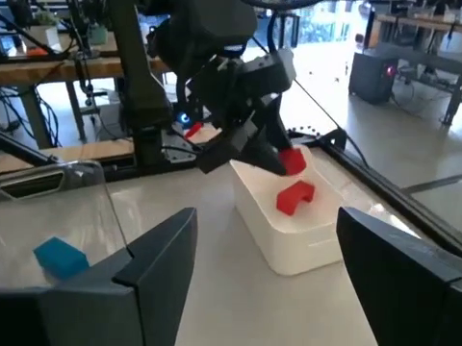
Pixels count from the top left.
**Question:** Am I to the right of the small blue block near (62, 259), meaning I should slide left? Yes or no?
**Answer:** yes

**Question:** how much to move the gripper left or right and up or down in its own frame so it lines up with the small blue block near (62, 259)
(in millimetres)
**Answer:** You'd move 230 mm to the left and 174 mm down.

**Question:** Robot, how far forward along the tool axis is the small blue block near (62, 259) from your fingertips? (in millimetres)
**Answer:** About 212 mm along the axis.

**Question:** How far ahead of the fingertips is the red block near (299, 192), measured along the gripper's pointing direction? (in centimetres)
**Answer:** Approx. 36.2 cm.

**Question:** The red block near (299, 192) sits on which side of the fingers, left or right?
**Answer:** Right, as far as I can tell.

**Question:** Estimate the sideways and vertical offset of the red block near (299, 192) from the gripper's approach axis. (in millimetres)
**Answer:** To center the red block near (299, 192) on the tool axis, the gripper moves 75 mm to the right and 154 mm down.

